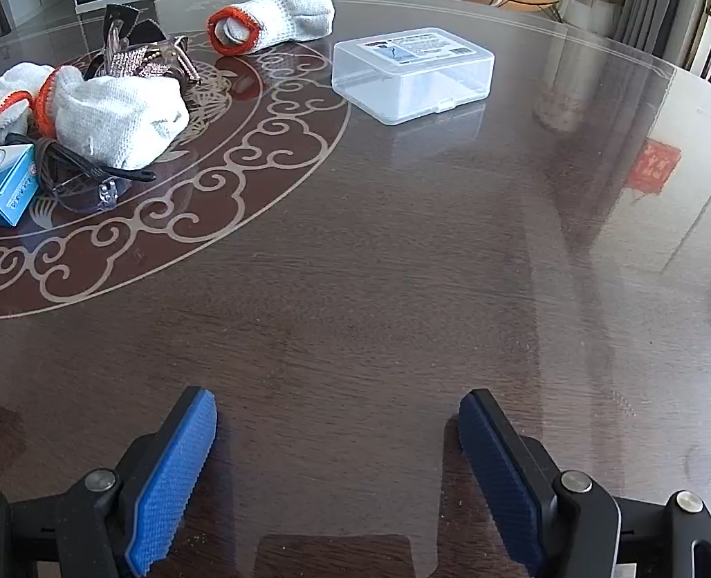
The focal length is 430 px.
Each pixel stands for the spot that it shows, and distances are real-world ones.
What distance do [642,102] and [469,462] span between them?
357 millimetres

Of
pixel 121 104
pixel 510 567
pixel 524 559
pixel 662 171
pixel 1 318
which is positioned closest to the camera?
pixel 524 559

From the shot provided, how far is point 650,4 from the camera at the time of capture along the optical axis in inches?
56.51

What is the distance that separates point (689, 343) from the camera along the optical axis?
0.461 ft

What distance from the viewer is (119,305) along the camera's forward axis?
140 mm

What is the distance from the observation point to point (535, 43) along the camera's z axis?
340mm

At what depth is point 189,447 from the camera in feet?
0.30

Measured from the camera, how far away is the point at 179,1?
16.59 inches

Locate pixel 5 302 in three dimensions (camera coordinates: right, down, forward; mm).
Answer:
(-147, 6, 136)

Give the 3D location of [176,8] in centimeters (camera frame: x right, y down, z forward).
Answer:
(-21.1, -33.7, 39.9)

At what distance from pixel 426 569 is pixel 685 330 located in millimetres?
146

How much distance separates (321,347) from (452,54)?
184 mm

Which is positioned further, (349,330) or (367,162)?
(367,162)

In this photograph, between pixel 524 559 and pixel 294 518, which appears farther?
pixel 294 518

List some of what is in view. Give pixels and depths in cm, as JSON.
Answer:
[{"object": "table", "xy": [395, 295], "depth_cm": 14.8}, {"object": "container", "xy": [413, 74], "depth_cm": 19.6}]

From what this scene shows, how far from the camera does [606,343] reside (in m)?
0.14

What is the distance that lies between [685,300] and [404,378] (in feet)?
0.47

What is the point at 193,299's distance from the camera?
14.3cm
